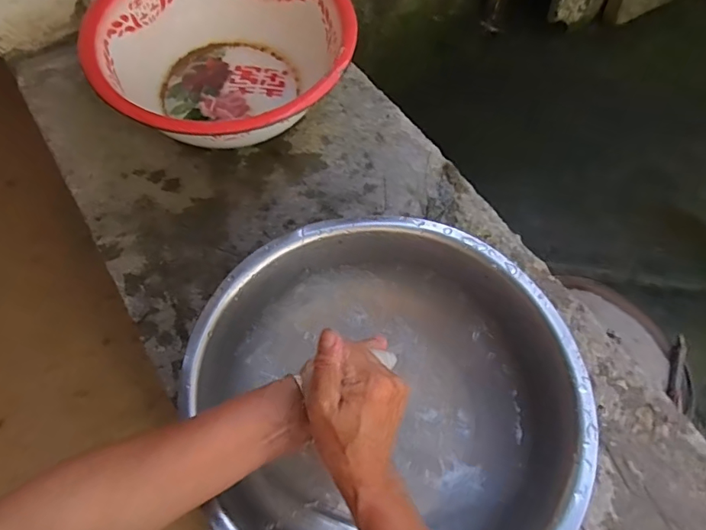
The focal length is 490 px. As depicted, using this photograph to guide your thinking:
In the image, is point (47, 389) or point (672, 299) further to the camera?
point (672, 299)

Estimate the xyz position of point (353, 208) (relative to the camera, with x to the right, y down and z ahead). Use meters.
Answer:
(-0.002, -0.075, 0.658)

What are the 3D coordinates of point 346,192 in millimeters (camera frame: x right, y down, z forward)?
(-11, -99, 673)

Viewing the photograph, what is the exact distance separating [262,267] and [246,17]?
514 mm

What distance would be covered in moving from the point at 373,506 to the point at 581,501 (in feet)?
0.631

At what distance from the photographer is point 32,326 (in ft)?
4.487

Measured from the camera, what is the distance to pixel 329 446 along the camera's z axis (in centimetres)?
33.7

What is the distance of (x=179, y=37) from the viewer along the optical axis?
2.485 feet

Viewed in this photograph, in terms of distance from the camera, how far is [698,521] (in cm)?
52.9

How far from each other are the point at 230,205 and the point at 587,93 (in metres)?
2.009

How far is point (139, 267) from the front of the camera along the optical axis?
23.77 inches

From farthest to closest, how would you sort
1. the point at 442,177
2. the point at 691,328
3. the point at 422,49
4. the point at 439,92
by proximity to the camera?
the point at 439,92, the point at 422,49, the point at 691,328, the point at 442,177

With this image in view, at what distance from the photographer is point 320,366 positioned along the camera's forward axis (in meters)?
0.351

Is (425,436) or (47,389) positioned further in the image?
(47,389)

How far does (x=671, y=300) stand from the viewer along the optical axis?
1.559 m

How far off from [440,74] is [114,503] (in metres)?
2.088

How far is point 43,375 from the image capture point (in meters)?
1.270

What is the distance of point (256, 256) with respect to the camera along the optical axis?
48.9cm

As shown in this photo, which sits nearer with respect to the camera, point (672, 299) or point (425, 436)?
point (425, 436)

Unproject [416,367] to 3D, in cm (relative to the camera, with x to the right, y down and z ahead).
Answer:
(6.7, 11.2, 54.1)

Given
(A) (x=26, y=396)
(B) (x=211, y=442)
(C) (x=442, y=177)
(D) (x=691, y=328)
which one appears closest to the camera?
(B) (x=211, y=442)

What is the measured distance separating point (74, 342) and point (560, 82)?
6.873 ft

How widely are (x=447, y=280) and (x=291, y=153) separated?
305mm
